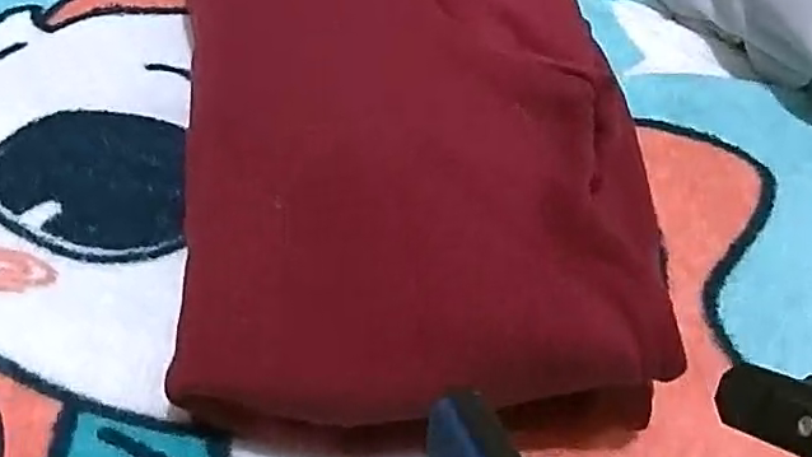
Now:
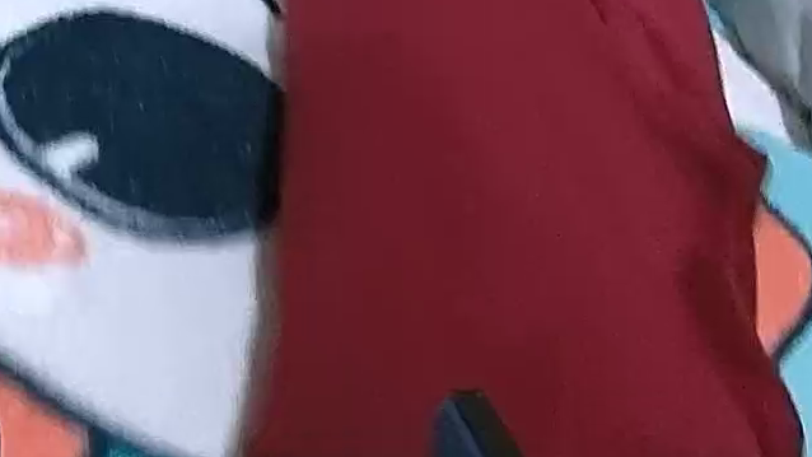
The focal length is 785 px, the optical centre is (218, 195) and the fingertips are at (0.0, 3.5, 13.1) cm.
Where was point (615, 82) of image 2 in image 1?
[465, 63]
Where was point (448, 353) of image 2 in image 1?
[338, 303]
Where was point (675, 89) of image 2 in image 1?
[528, 54]
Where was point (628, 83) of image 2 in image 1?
[477, 60]
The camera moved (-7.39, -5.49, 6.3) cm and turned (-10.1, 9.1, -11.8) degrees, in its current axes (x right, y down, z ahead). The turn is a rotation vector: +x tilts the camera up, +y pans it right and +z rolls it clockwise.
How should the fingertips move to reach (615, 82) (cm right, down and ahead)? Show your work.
Same point in image 1: (465, 63)
Lens distortion: too large to triangulate
Depth by eye ≈ 25.2 cm
Right of the camera ≈ 14.2 cm
Down from the camera ≈ -4.0 cm
Offset = (right, down, depth) − fingertips = (14.2, -4.0, 25.2) − (0.0, 3.5, 13.1) = (14.2, -7.5, 12.1) cm
If I closed now, would that point be between the fingertips? no
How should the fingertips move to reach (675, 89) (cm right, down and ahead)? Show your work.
Same point in image 1: (528, 54)
Lens distortion: too large to triangulate
Depth by eye ≈ 25.9 cm
Right of the camera ≈ 17.3 cm
Down from the camera ≈ -4.0 cm
Offset = (right, down, depth) − fingertips = (17.3, -4.0, 25.9) − (0.0, 3.5, 13.1) = (17.3, -7.5, 12.8) cm
If I closed now, would that point be between the fingertips? no
